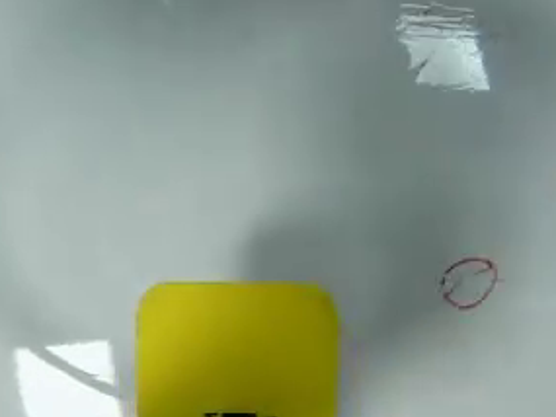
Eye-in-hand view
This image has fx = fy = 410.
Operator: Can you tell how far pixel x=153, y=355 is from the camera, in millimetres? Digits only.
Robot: 83
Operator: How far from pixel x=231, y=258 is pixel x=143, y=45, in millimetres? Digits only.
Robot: 122
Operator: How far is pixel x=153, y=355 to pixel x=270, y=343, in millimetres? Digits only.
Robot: 26
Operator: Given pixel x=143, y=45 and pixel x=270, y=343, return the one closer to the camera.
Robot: pixel x=270, y=343
